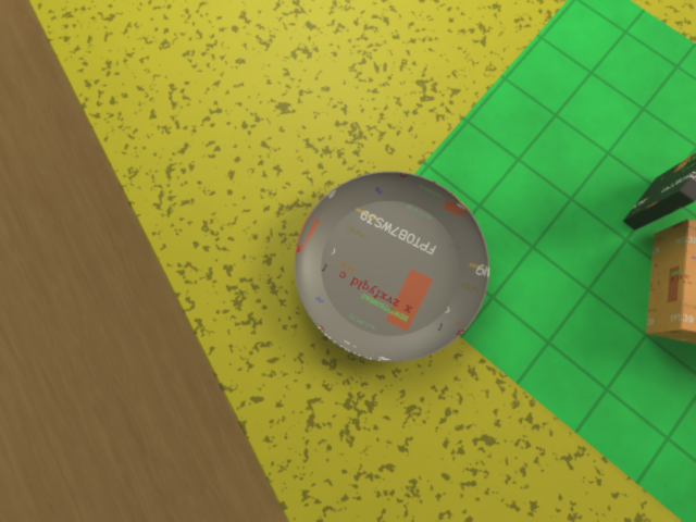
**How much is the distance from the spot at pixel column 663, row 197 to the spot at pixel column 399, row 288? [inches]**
7.9 inches

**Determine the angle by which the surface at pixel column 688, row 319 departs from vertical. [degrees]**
90 degrees

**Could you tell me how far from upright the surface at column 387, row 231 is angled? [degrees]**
90 degrees

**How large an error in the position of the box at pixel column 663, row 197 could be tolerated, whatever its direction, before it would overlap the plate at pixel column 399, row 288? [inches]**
4.7 inches

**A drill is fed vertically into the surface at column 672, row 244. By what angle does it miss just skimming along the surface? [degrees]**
0 degrees

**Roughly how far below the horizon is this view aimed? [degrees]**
78 degrees

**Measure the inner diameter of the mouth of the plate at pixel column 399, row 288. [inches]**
5.8 inches

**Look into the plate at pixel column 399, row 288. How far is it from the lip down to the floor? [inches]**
0.6 inches

